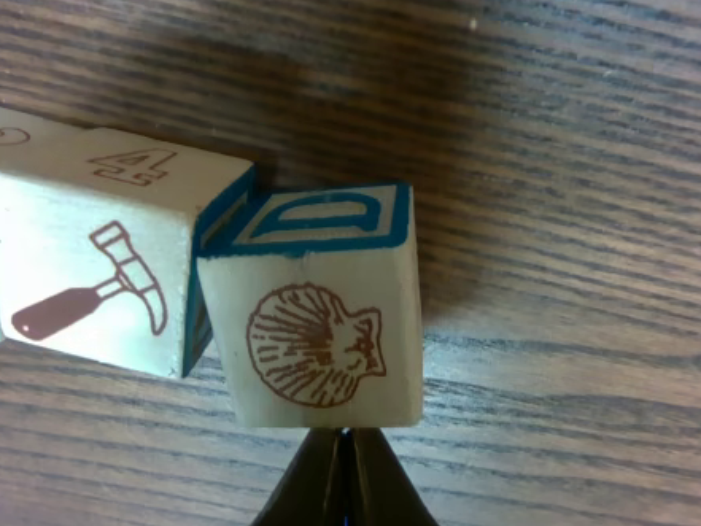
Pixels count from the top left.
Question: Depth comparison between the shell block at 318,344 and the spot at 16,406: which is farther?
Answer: the spot at 16,406

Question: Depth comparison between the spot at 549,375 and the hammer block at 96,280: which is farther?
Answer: the spot at 549,375

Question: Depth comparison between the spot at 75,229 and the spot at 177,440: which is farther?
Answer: the spot at 177,440

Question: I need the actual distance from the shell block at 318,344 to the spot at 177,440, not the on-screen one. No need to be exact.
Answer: 0.07 meters

